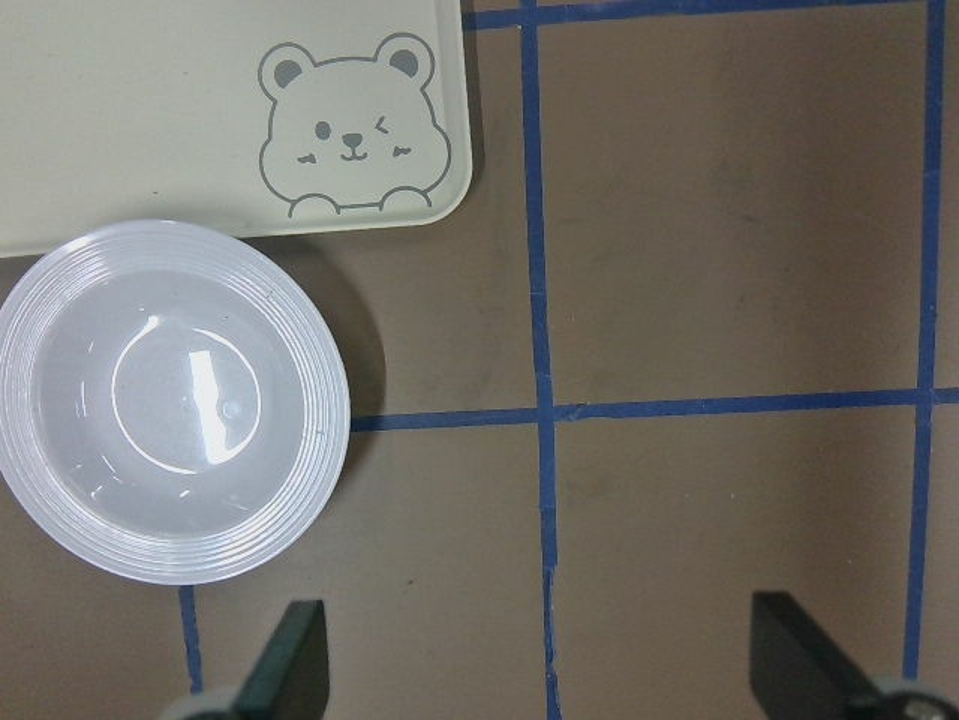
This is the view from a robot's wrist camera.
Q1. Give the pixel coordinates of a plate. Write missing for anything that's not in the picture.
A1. (30, 390)

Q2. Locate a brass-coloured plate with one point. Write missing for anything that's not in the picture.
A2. missing

